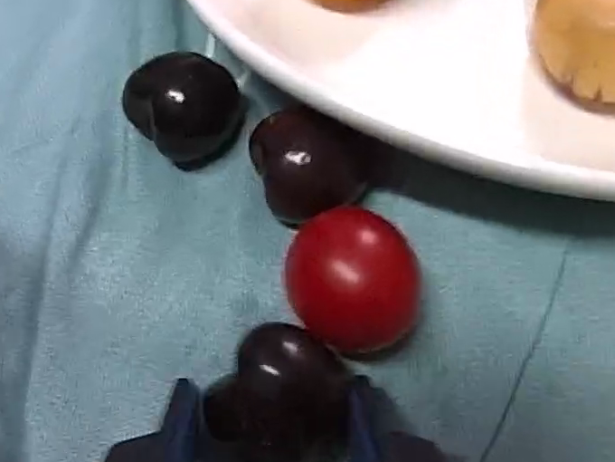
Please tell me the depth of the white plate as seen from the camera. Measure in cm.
15.4cm

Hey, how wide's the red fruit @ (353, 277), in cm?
2.8cm

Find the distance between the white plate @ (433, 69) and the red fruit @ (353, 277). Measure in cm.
7.9cm

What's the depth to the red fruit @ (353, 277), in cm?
11.3cm

